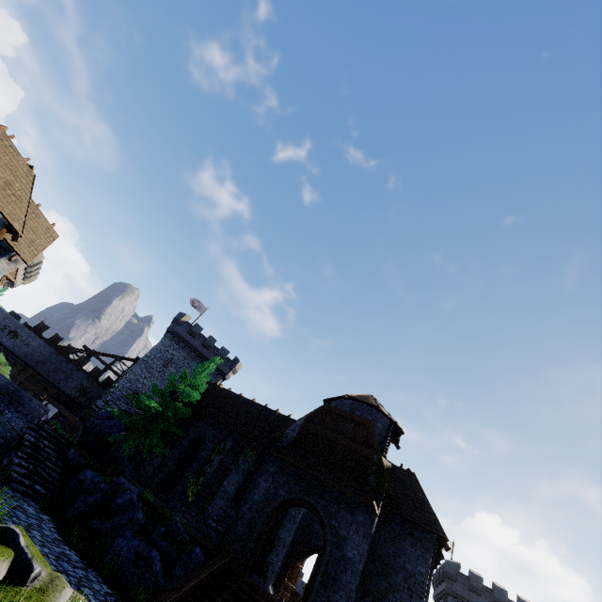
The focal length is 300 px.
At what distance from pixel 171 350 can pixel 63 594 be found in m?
36.9

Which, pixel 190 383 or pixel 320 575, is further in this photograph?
pixel 190 383

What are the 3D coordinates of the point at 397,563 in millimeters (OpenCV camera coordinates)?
(4870, 13279, 15203)

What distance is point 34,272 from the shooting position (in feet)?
128

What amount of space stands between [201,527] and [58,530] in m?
8.84

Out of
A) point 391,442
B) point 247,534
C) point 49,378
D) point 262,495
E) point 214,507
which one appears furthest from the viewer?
point 49,378

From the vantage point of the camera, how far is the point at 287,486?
15812 millimetres

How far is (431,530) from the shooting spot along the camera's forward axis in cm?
1555

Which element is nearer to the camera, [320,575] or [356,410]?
[320,575]

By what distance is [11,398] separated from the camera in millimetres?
15297

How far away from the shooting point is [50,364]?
34.7 m

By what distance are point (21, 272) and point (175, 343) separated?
2023cm

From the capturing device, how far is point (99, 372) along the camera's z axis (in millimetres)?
38000

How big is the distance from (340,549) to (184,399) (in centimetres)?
1329

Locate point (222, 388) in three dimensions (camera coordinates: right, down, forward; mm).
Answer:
(-6878, 7702, 26359)

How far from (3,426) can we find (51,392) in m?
23.2

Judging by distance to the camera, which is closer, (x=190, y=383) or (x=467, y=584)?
(x=190, y=383)

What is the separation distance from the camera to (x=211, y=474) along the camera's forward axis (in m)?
19.5

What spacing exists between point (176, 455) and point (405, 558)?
15281 millimetres

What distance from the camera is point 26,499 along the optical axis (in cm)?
1145

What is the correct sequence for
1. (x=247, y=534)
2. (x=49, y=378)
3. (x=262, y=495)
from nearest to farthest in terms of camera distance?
(x=247, y=534), (x=262, y=495), (x=49, y=378)

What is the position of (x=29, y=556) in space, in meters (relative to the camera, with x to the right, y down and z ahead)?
(-5.34, 5.03, 5.93)

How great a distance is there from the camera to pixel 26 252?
19.6 metres
